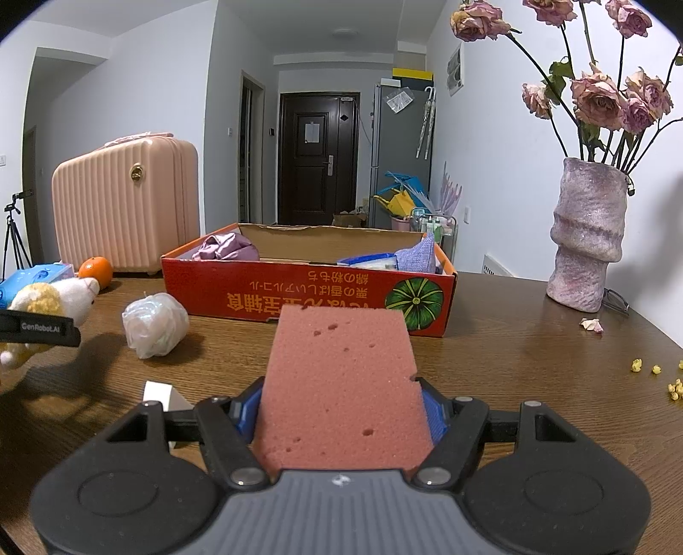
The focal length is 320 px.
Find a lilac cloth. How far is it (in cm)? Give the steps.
Position in the image: (418, 259)
Edge pixels: (395, 255), (434, 253)
Apparent size = √((434 - 395)² + (255 - 253)²) = 39 px
True size ≈ 4.2 cm
Depth = focal length · true size / apparent size = 320 · 4.2 / 39 = 34.5 cm
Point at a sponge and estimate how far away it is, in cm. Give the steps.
Position in the image: (342, 394)
Edge pixels: (263, 390), (420, 388)
Apparent size = √((420 - 263)² + (390 - 388)²) = 157 px
True size ≈ 6.2 cm
Depth = focal length · true size / apparent size = 320 · 6.2 / 157 = 12.6 cm
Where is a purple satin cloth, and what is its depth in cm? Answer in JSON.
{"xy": [233, 245], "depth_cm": 33.5}
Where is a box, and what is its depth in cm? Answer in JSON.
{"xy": [297, 270], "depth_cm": 30.8}
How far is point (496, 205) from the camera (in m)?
1.250
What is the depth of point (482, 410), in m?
0.085
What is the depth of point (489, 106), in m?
1.210
